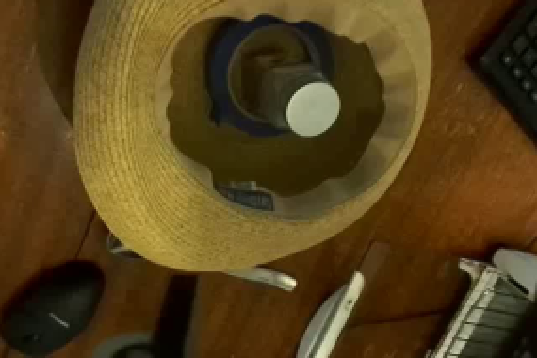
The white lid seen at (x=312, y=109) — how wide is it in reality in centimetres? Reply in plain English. Around 4.2 centimeters, I'd say.
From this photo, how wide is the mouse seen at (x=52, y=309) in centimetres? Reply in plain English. 6.8 centimeters
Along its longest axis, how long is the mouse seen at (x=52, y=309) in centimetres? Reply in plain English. It's 10.8 centimeters long.
